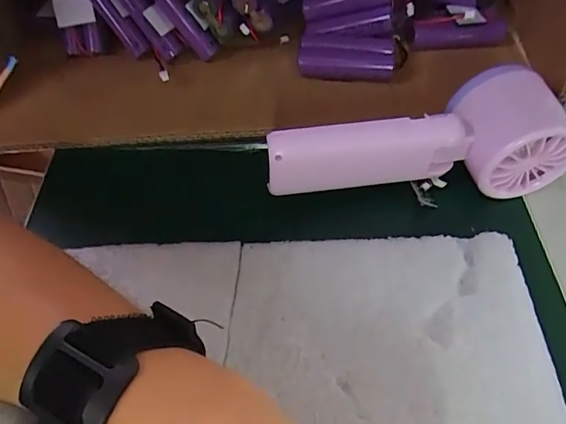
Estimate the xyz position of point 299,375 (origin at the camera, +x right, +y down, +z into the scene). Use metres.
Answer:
(0.007, 0.074, 0.209)

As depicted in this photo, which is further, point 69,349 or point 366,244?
point 366,244

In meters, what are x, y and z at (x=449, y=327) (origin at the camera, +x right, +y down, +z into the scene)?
(0.077, 0.054, 0.219)

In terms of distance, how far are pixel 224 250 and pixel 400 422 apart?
0.121 metres

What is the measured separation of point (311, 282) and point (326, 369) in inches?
1.76

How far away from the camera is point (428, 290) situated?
0.232 meters

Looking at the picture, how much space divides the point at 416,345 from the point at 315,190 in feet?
0.324

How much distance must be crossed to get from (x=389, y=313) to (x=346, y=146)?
3.39 inches

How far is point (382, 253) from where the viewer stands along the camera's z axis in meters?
0.247

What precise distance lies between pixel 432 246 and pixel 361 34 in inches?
6.90

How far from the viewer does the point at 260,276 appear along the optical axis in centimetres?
24.3

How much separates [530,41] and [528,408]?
265mm

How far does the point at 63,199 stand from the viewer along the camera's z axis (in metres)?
0.309

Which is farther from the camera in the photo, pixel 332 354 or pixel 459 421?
pixel 332 354

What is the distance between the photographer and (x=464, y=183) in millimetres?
280

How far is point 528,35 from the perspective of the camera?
0.349m

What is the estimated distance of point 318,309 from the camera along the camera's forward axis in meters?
0.228

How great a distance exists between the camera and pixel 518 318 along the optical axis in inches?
8.68

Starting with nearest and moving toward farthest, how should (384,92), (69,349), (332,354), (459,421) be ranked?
(69,349), (459,421), (332,354), (384,92)

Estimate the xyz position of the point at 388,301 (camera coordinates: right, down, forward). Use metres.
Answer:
(0.052, 0.044, 0.230)

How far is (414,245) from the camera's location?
0.250 m

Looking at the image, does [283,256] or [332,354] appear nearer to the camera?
[332,354]

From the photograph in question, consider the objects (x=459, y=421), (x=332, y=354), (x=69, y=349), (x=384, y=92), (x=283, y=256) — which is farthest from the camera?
(x=384, y=92)
